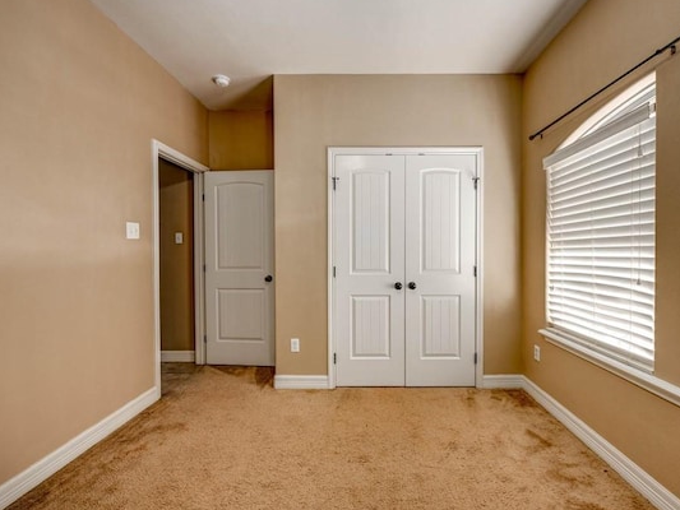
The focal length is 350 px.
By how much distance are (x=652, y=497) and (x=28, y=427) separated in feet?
9.82

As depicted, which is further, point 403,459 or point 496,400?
point 496,400

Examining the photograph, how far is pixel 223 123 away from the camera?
3.77 metres

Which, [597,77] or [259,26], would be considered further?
[259,26]

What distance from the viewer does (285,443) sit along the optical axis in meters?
2.19

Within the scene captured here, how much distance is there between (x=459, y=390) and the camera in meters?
2.88

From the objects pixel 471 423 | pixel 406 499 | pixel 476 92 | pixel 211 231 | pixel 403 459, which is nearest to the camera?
pixel 406 499

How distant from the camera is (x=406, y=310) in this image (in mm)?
2969

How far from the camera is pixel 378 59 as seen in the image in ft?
8.91

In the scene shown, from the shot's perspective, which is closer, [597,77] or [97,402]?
[597,77]

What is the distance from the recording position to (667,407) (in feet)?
4.80

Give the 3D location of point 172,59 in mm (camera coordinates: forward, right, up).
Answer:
(2814, -1286, 1521)

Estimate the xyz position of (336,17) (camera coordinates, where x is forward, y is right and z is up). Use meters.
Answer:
(2.25, -0.02, 1.52)

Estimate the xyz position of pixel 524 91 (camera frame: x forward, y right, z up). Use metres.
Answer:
(2.83, 1.55, 1.37)

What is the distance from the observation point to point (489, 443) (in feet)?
6.85

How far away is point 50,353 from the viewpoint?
1.95 metres

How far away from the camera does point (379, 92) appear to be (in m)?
2.95

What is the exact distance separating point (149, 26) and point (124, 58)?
29cm

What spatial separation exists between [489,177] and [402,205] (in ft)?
2.54

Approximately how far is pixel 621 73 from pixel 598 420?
191 centimetres

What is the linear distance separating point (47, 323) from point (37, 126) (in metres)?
1.01

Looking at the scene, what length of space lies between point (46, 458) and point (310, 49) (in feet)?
9.76

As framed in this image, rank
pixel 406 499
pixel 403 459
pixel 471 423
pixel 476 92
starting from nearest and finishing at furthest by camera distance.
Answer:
pixel 406 499, pixel 403 459, pixel 471 423, pixel 476 92
